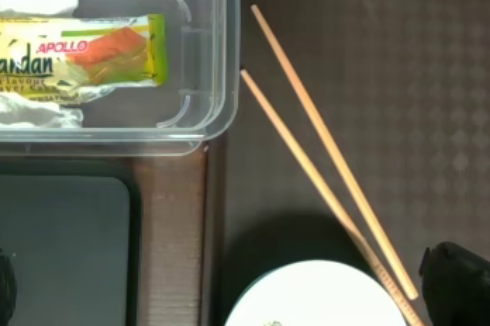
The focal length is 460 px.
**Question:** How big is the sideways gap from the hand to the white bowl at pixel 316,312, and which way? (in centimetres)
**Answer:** Roughly 6.9 cm to the right.

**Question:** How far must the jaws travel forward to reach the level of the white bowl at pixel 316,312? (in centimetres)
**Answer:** About 14.2 cm, forward only.

